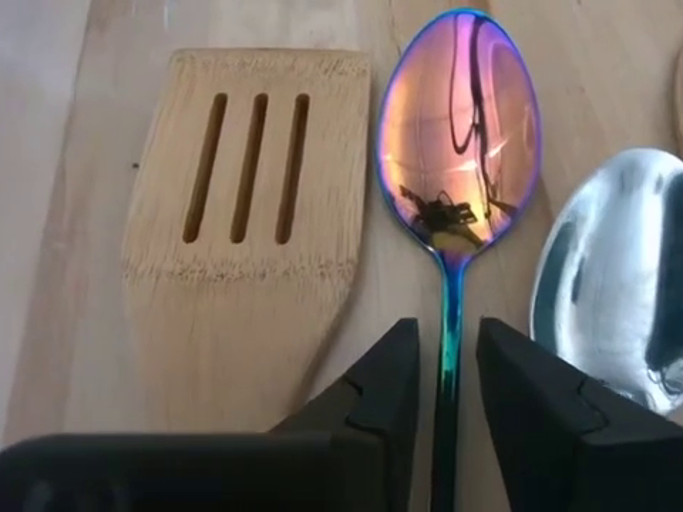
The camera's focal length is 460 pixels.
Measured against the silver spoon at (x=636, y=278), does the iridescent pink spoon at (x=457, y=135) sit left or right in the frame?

left

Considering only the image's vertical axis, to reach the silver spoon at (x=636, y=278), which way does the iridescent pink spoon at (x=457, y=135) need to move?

down

